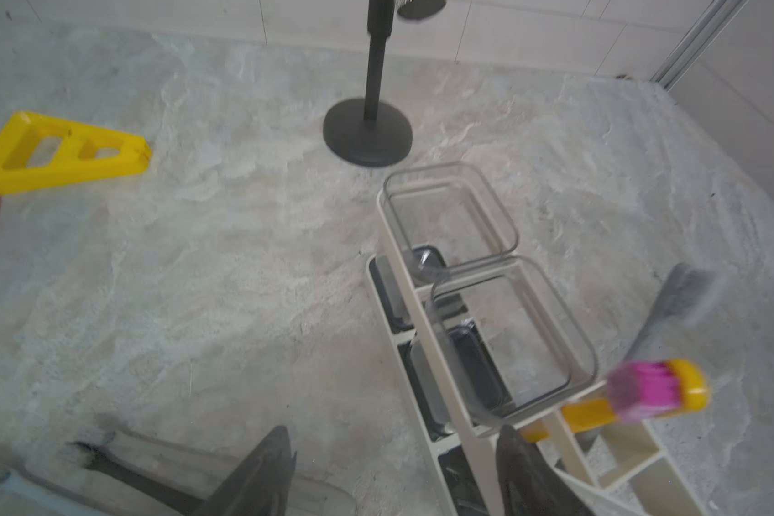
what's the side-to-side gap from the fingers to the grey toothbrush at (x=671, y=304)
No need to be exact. 12 centimetres right, approximately.
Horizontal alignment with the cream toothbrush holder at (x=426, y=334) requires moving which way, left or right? Right, no doubt.
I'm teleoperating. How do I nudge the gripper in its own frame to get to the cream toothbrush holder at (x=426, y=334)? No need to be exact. Go 2 centimetres right, 2 centimetres down and 7 centimetres forward.
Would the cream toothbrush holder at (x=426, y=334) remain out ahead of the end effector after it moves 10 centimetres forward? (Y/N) N
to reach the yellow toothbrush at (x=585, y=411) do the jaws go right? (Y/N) Y
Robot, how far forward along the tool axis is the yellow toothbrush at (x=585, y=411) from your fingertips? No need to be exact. That'd be 3 centimetres.
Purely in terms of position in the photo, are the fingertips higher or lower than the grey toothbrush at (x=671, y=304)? In the photo, the fingertips appear lower than the grey toothbrush at (x=671, y=304).
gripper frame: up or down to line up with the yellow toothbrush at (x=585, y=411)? To aim directly at the yellow toothbrush at (x=585, y=411), the end effector must shift, in its own frame, down.
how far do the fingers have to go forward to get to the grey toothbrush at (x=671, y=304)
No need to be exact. Roughly 4 centimetres ahead of the tips.
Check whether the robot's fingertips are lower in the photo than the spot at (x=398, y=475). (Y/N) N.
